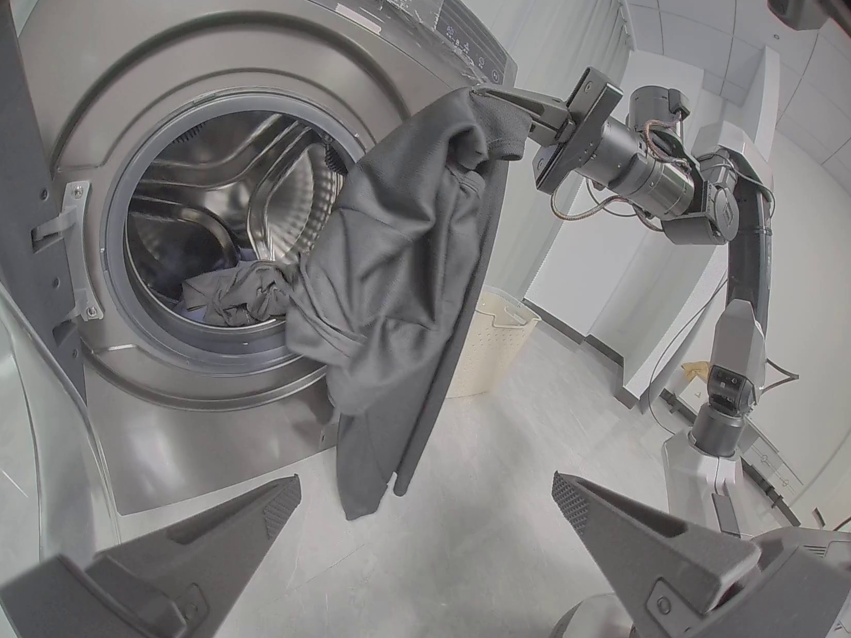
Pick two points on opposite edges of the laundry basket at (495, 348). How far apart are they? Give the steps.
Real size: about 40.2 cm
Edge pixels: (481, 392), (513, 298)
Size in pixels = sqrt((513 - 481)^2 + (392 - 298)^2) = 99 px
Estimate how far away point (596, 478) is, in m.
0.82
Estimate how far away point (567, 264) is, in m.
2.18
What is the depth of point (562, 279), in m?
2.23
